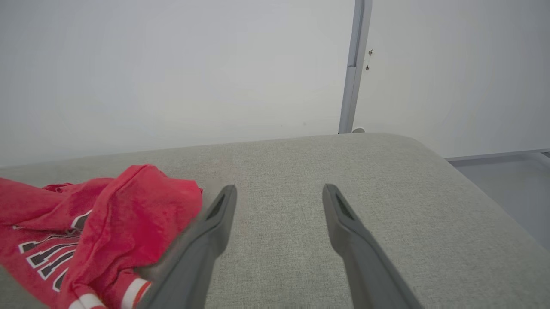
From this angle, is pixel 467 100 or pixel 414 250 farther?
pixel 467 100

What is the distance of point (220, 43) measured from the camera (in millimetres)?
467

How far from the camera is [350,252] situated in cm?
7.5

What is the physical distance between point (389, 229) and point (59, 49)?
2.324 feet

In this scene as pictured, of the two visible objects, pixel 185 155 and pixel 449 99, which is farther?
pixel 449 99

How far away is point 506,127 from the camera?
768 millimetres

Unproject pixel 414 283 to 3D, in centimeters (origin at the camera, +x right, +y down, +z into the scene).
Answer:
(12.9, 10.5, 19.4)

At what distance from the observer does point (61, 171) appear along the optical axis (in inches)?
14.74

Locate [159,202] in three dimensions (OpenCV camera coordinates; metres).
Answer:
(-0.111, 0.030, 0.200)

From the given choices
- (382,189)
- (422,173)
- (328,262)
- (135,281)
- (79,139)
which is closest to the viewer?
(135,281)

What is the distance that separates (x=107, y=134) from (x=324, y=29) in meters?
0.610

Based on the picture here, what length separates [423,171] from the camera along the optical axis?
0.332 meters

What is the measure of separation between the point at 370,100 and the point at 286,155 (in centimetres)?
43.2

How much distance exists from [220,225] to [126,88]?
0.579 metres

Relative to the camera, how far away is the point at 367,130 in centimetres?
71.4

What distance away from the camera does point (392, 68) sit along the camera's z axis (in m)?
0.600

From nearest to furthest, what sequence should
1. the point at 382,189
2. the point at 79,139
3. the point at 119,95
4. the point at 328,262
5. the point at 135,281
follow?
1. the point at 135,281
2. the point at 328,262
3. the point at 382,189
4. the point at 119,95
5. the point at 79,139

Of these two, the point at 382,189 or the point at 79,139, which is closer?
the point at 382,189

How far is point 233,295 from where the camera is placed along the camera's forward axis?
0.190m

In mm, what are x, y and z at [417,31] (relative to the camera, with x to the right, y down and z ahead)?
(378, -373, 551)

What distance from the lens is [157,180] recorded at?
0.201 m

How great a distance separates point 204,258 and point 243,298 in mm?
146

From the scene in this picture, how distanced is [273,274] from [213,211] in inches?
5.62
